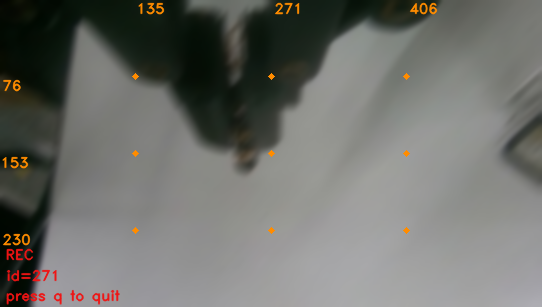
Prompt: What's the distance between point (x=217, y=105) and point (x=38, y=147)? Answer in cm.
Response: Looks like 141 centimetres.

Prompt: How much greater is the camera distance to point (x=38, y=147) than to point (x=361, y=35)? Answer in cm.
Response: 105 centimetres.

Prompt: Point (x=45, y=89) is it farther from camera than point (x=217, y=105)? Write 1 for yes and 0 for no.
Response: 1

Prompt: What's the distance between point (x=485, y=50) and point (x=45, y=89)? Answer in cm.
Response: Estimated: 39 centimetres.

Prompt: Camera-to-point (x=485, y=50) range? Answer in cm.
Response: That's 15 centimetres.

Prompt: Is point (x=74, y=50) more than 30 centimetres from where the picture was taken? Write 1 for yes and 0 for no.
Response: 0

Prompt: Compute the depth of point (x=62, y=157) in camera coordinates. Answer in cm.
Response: Estimated at 26 centimetres.

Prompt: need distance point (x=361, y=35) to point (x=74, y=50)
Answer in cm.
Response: Roughly 17 centimetres in a straight line.

